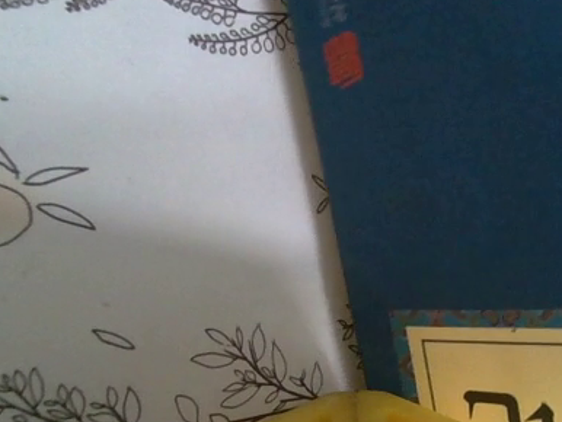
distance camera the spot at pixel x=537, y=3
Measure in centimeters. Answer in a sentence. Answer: The spot at pixel x=537, y=3 lies at roughly 6.6 cm from the camera.
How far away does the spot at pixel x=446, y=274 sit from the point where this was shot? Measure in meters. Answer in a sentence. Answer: Looking through the camera, the spot at pixel x=446, y=274 is about 0.080 m away.
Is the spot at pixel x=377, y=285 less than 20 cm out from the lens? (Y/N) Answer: Y
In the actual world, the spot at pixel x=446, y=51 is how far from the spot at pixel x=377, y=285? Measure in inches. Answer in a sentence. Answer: The distance from the spot at pixel x=446, y=51 to the spot at pixel x=377, y=285 is 1.5 in.
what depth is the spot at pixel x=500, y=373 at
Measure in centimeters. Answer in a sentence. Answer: The distance between the lens and the spot at pixel x=500, y=373 is 7.7 cm.
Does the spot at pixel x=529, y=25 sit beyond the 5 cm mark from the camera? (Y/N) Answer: Y
